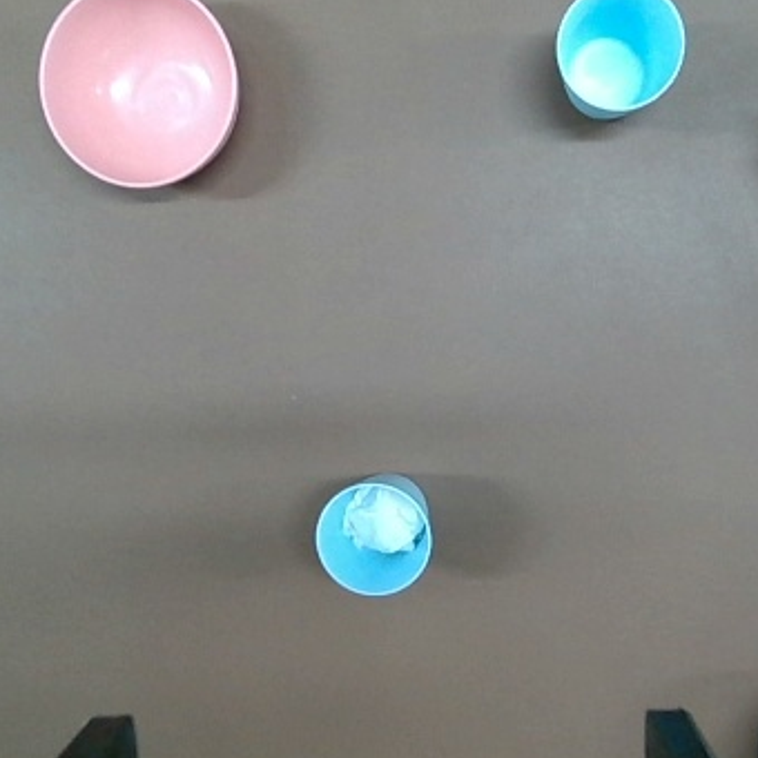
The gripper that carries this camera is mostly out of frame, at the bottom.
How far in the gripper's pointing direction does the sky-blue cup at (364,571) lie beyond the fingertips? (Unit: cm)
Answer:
43.1 centimetres
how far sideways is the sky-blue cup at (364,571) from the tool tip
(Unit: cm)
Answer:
left 4.6 centimetres
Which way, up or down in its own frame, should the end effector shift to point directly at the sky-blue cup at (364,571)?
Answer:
down
